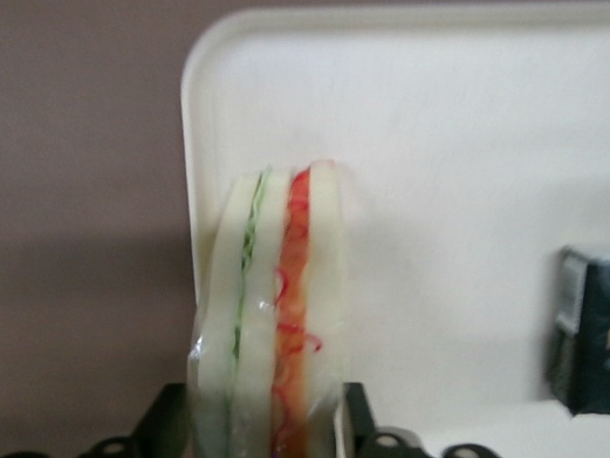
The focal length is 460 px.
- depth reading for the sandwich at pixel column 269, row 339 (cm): 15.2
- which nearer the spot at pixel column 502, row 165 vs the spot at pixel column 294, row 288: spot at pixel column 294, row 288
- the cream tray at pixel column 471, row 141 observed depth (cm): 20.2
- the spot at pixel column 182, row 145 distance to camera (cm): 21.2
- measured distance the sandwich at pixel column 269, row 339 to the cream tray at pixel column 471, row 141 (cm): 12.5
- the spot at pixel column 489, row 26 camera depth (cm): 19.4
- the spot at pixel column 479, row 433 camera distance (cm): 22.4
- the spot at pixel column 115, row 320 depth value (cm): 22.7
